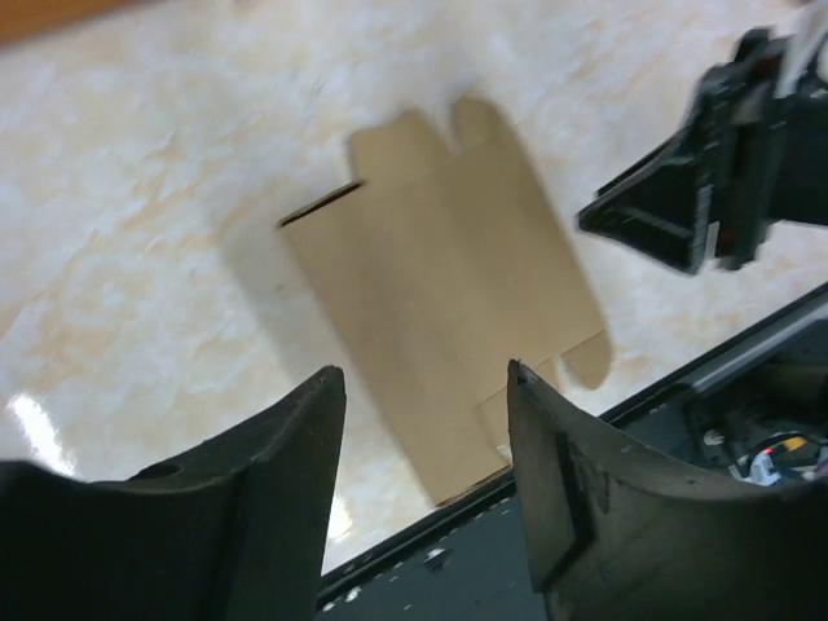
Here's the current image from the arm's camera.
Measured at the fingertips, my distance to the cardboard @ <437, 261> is 9.2 inches.
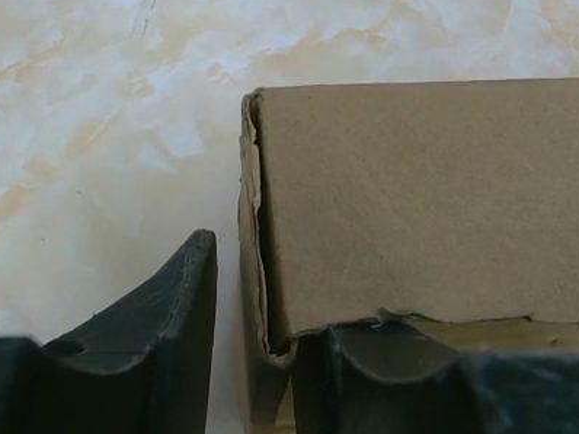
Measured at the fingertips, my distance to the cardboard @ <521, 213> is 2.8 inches.
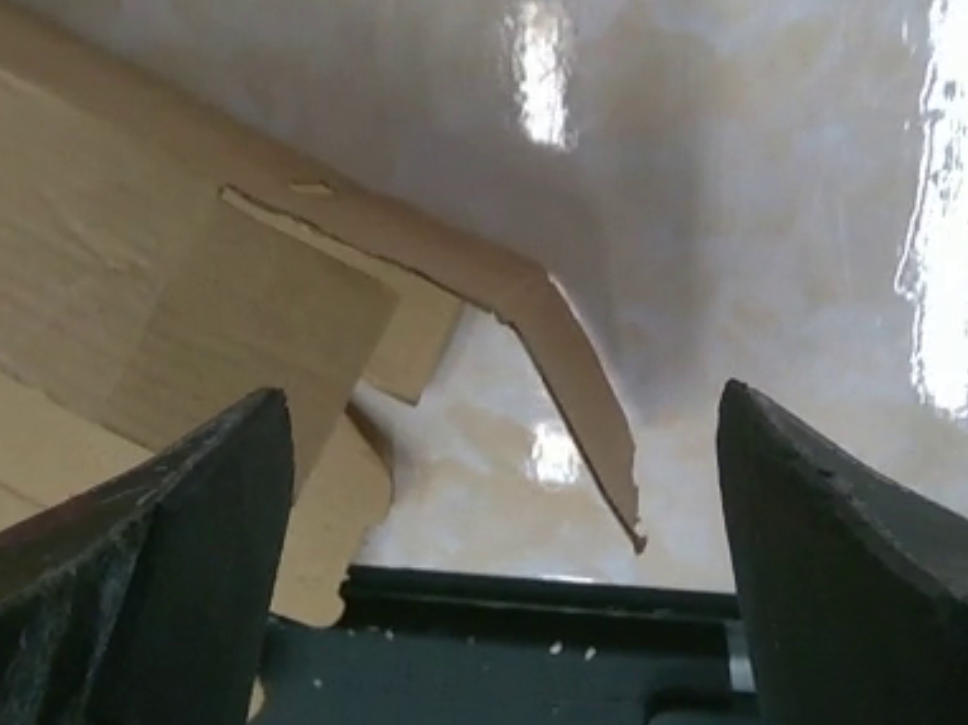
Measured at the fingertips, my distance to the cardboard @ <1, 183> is 4.1 inches.
